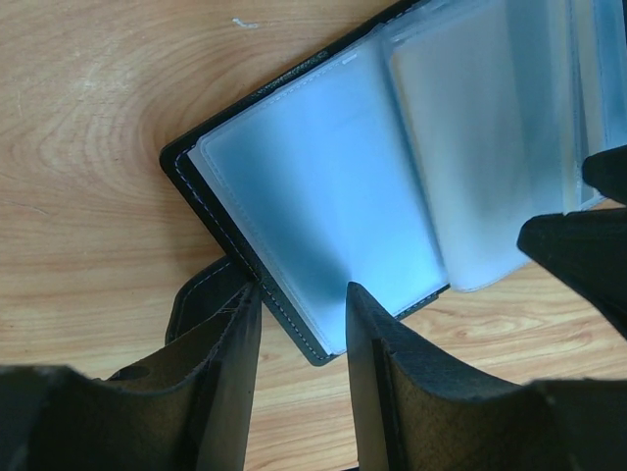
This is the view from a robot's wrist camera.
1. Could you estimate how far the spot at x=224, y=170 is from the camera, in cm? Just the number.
12.3
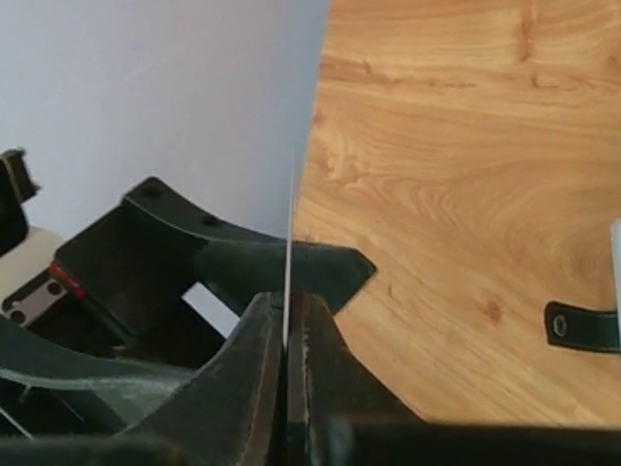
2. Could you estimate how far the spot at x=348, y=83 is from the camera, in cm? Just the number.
67.2
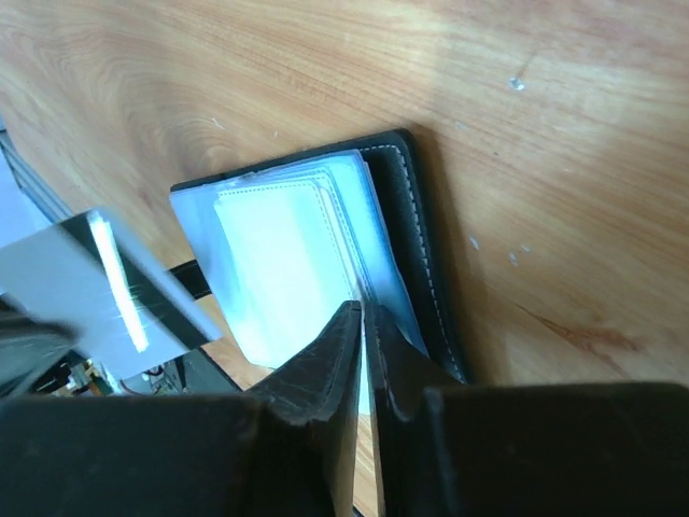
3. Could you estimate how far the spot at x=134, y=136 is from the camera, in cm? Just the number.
25.4
